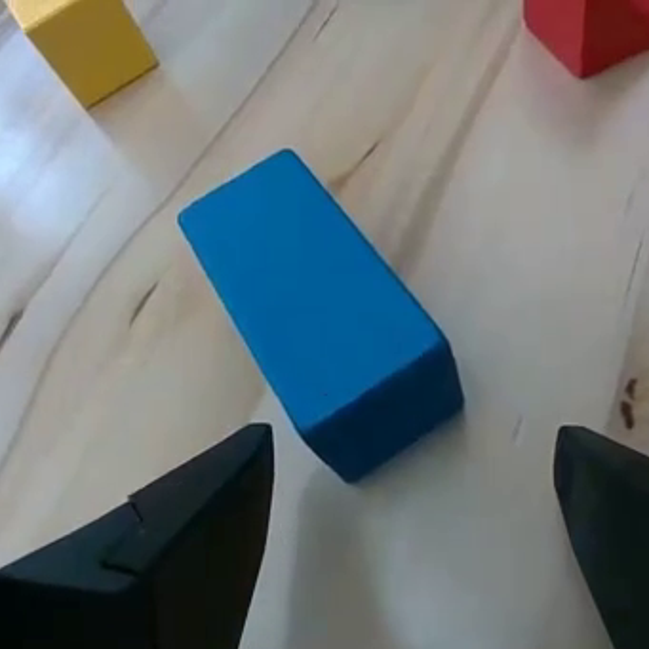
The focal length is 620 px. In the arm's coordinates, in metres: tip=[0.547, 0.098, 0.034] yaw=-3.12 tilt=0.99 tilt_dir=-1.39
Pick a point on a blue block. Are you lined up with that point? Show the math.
Blue block: at (322, 314)
Where the gripper would land if lowered straight down: (431, 485)
Error right in the picture ~ -0.014 m
Error up in the picture ~ 0.020 m
Picture right, in the arm's axes = (cos(yaw), sin(yaw)) = (cos(-3.12), sin(-3.12)) = (-1.000, -0.022)
Picture up, in the arm's axes = (-sin(yaw), cos(yaw)) = (0.022, -1.000)
Move = error right * picture right + error up * picture up = -0.014 * (-1.000, -0.022) + 0.020 * (0.022, -1.000) = (0.014, -0.020) m
Goal = tip + move = (0.547, 0.098) + (0.014, -0.020) = (0.561, 0.078) m
Distance to move = sqrt(0.014**2 + (-0.020)**2) = 0.024 m
Lined up (within 0.02 m)? 0.024 >= 0.02, so no
